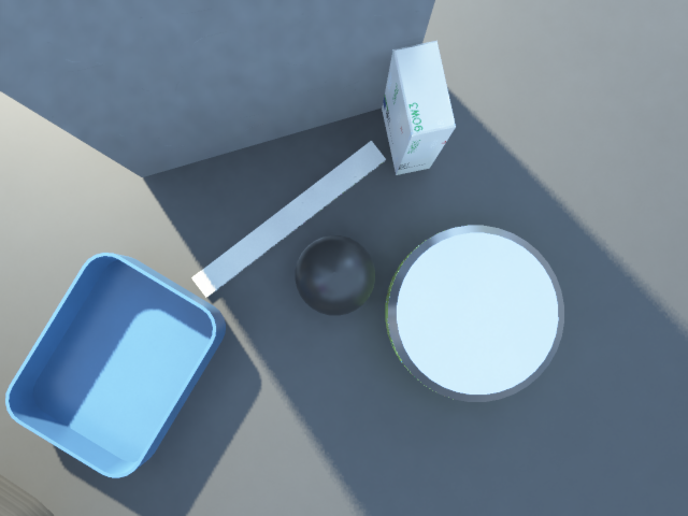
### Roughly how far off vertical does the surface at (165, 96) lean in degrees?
0 deg

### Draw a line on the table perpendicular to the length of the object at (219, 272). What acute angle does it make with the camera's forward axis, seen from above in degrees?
38 deg

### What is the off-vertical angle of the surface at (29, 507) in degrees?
0 deg

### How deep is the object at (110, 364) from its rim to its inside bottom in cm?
3 cm

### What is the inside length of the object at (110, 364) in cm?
9 cm

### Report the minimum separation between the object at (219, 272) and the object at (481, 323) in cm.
5 cm

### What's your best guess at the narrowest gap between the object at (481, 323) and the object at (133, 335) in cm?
8 cm

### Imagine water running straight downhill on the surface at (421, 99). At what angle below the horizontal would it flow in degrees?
0 deg

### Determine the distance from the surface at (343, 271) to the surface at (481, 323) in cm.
7 cm

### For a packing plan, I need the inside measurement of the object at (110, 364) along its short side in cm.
7 cm

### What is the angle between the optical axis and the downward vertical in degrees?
3 deg

